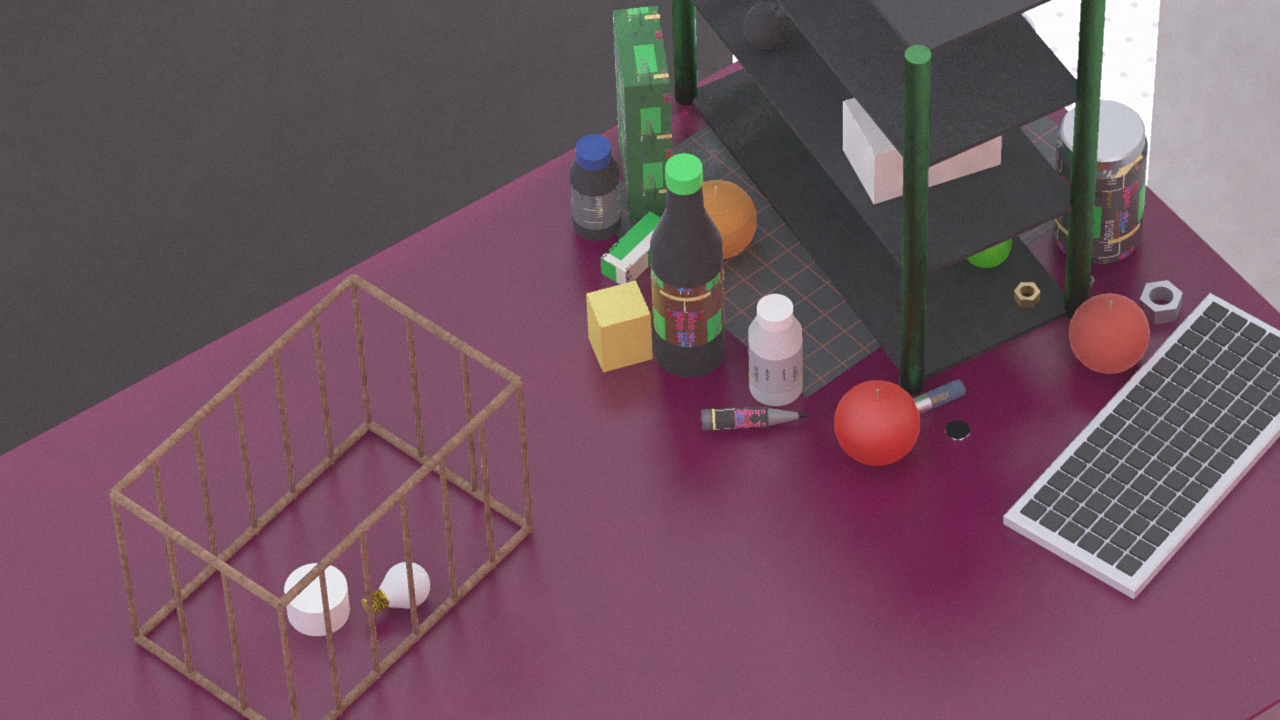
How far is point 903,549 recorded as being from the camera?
426.2 centimetres

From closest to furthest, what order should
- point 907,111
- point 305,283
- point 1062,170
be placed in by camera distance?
point 907,111 → point 1062,170 → point 305,283

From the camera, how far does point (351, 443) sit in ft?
14.245

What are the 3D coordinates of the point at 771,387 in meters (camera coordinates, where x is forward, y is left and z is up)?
(4.344, -0.110, -0.023)

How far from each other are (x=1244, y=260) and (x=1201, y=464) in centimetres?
83.6

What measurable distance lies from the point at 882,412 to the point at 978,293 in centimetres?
20.6

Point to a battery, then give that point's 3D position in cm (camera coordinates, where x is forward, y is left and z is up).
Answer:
(939,396), at (434.8, -25.0, -3.1)

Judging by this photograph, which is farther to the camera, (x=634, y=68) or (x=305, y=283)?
(x=305, y=283)

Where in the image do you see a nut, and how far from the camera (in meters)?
[1027, 289], 4.425 meters

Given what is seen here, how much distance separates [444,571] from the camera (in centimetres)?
426.1

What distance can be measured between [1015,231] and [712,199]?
0.283 metres

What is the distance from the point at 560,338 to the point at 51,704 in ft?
1.816

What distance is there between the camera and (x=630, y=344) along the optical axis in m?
4.376

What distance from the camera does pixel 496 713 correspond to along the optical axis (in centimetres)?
416.7

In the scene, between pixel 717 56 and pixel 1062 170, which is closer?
pixel 1062 170

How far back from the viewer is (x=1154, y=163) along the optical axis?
5.158 meters

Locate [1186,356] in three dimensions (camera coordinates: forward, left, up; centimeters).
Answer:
(436.4, -45.9, 0.3)

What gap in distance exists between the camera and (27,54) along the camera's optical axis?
4.529m

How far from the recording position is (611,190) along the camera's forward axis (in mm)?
4445
